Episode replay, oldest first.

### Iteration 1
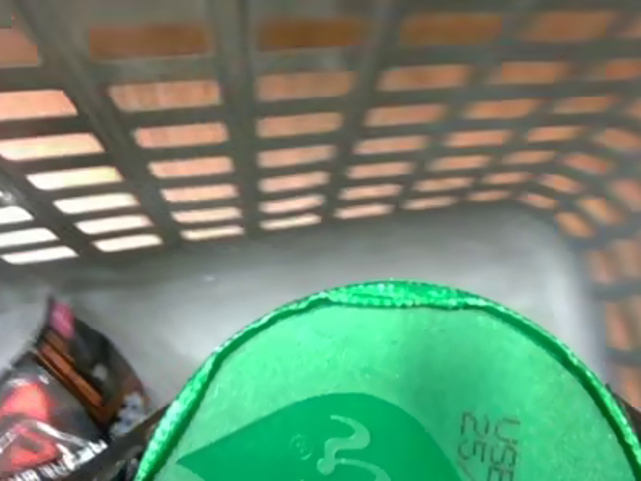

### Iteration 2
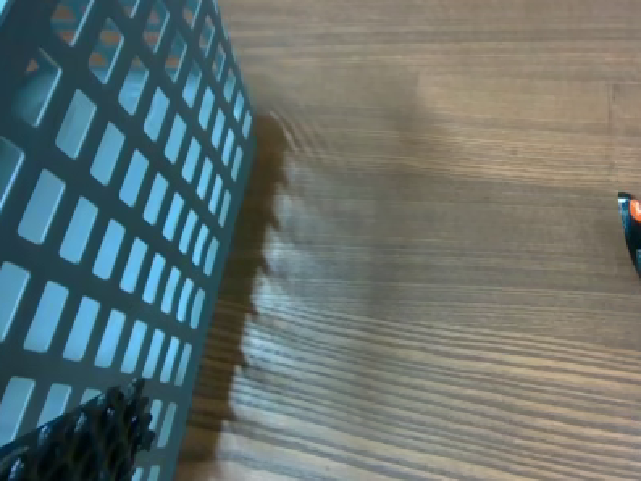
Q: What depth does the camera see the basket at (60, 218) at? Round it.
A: About 22 centimeters
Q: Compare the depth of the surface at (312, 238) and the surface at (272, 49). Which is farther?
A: The surface at (272, 49)
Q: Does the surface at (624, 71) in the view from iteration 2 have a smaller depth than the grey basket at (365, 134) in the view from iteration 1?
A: No
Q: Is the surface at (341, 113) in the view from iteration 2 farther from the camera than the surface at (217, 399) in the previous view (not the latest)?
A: Yes
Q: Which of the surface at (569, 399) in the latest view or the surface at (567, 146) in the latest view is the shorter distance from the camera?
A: The surface at (569, 399) in the latest view
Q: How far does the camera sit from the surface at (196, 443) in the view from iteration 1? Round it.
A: About 7 centimeters
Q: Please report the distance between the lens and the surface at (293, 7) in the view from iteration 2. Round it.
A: About 51 centimeters
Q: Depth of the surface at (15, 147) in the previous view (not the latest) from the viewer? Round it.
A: About 16 centimeters
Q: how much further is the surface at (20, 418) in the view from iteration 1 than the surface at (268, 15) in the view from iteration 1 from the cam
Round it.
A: About 11 centimeters
